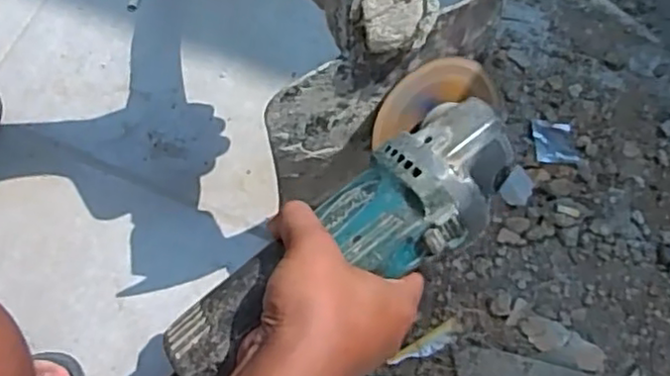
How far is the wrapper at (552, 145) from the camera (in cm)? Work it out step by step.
Edges: (534, 152), (580, 152)
True span ≈ 5.6 cm
Apparent span = 580 − 534 = 46 px
Focal length ≈ 640 px
Distance = focal length × true span ÷ apparent span = 640 × 5.6 ÷ 46 = 77.9 cm
